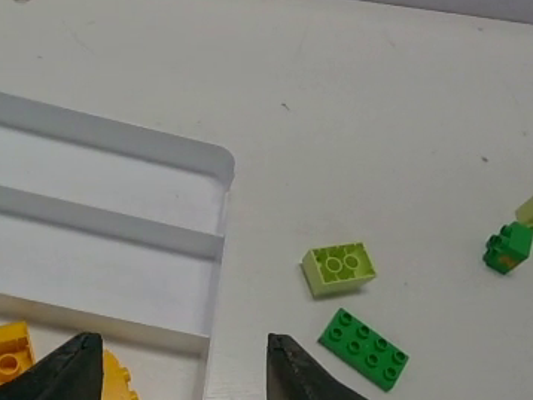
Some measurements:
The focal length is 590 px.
Prompt: Of two statements, 'the small green brick at column 349, row 338 is left of the centre' and 'the small green brick at column 349, row 338 is right of the centre', which is true, the first or the second?
[1] the second
[2] the first
Response: 1

Prompt: If the photo were rotated a quarter turn counterclockwise, would the small green brick at column 349, row 338 end up nearer the top or bottom?
[1] bottom
[2] top
Response: 2

